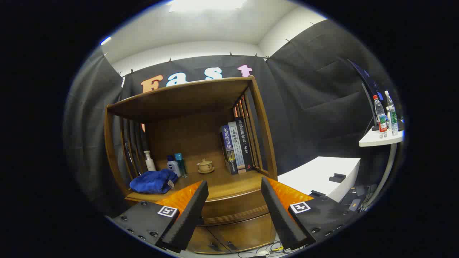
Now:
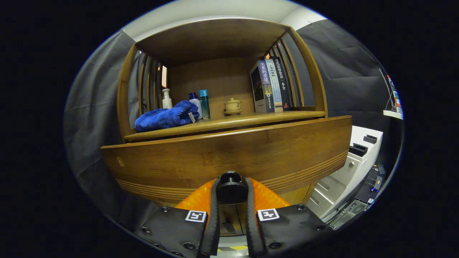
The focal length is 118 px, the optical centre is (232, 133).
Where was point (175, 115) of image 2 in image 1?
[158, 188]
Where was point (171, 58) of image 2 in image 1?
[145, 117]
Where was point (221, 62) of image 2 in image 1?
[192, 119]
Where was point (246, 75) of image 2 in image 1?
[216, 132]
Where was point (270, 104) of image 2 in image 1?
[233, 168]
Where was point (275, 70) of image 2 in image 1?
[237, 134]
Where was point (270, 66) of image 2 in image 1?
[233, 131]
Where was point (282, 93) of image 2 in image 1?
[244, 156]
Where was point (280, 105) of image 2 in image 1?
[243, 167]
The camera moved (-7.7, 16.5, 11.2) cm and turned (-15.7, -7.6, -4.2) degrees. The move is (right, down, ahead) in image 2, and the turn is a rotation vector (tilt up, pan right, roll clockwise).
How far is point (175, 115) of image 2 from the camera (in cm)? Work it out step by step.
In image 1: (158, 188)
Lens distortion: too large to triangulate
Depth by eye ≈ 27.6 cm
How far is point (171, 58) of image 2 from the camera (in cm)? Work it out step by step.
In image 1: (145, 117)
Lens distortion: too large to triangulate
Depth by eye ≈ 42.8 cm
